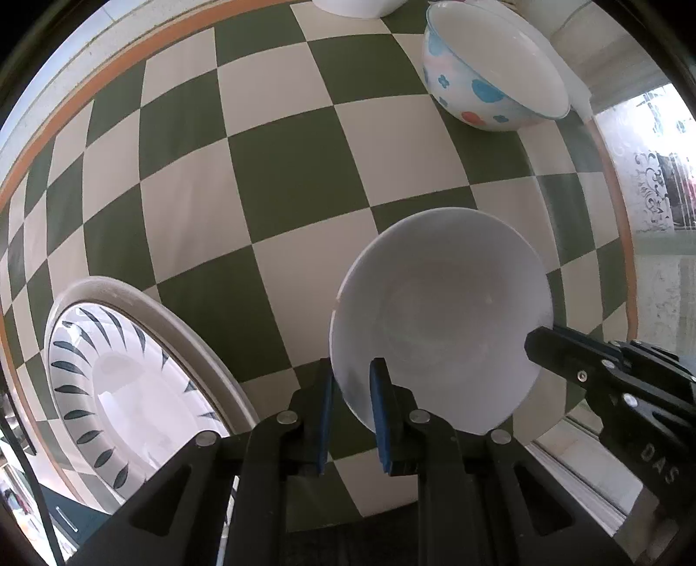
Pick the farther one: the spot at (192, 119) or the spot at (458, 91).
The spot at (192, 119)
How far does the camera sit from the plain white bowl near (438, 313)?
0.15 meters
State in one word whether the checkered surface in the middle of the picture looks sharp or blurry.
Sharp
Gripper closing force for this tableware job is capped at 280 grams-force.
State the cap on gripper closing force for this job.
280 grams-force
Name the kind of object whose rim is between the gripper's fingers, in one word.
Bowl
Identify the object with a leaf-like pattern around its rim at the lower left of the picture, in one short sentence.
It is a white plate with dark leaf-shaped marks.
